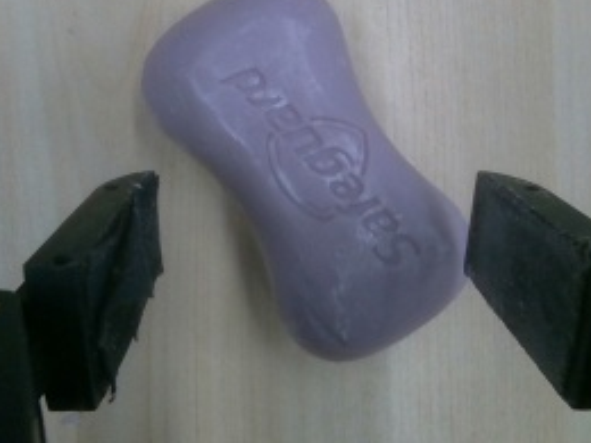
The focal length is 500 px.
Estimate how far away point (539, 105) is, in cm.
15.0
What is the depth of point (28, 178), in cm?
14.6
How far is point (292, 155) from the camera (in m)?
0.109
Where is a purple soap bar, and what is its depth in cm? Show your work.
Location: (251, 94)
Endpoints: (205, 4), (412, 330)
Apparent size = √((412 − 205)² + (330 − 4)²) = 386 px
Actual size ≈ 9.1 cm
Depth = focal length × actual size / apparent size = 500 × 9.1 / 386 = 11.8 cm
